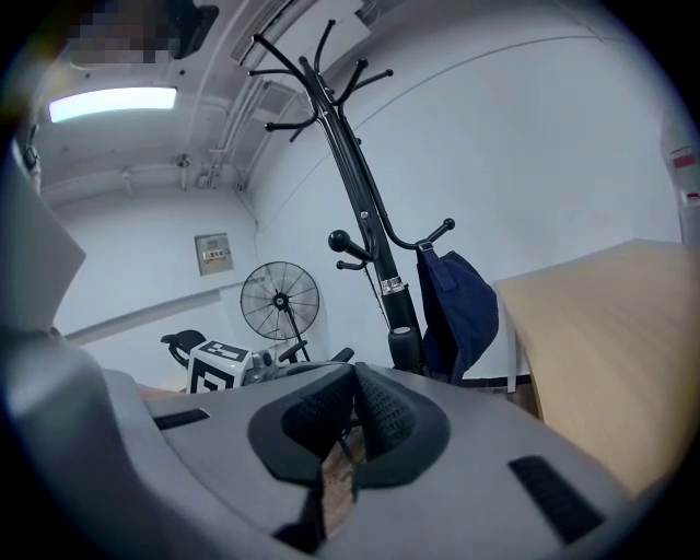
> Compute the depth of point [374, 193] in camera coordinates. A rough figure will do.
Somewhere near 0.27 metres.
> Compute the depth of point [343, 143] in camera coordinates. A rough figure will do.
Somewhere near 0.26 metres.
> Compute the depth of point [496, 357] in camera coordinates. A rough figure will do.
Somewhere near 0.79 metres.
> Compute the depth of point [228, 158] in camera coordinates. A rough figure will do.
Somewhere near 1.69 metres.
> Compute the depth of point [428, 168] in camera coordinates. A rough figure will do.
Somewhere near 0.91 metres.
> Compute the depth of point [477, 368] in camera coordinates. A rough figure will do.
Somewhere near 0.86 metres.
